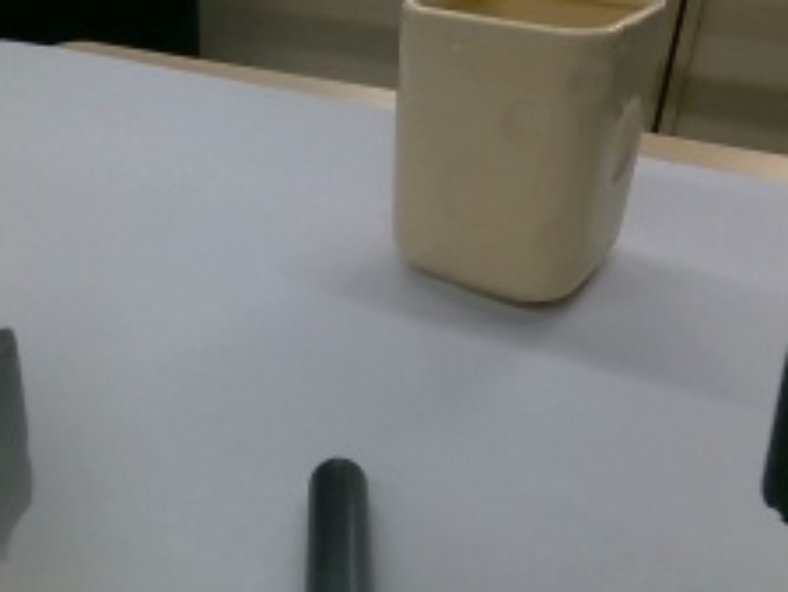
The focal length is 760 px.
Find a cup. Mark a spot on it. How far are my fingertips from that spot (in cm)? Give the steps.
Where the fingertips would meet: pixel (384, 347), depth ≈ 11.2 cm
Cup: pixel (530, 50), depth ≈ 24.9 cm
Forward = object depth - fingertip depth = 24.9 - 11.2 = 13.7 cm
Right of the fingertips ≈ 5.9 cm
Down from the fingertips ≈ -8.9 cm
Straight-line distance = sqrt(forward^2 + right^2 + down^2) = sqrt(13.7^2 + 5.9^2 + (-8.9)^2) = 17.4 cm
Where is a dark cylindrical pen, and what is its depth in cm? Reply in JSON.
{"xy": [337, 562], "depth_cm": 18.5}
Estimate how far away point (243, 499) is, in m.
0.221
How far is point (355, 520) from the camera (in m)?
0.196
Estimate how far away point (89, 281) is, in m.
0.325
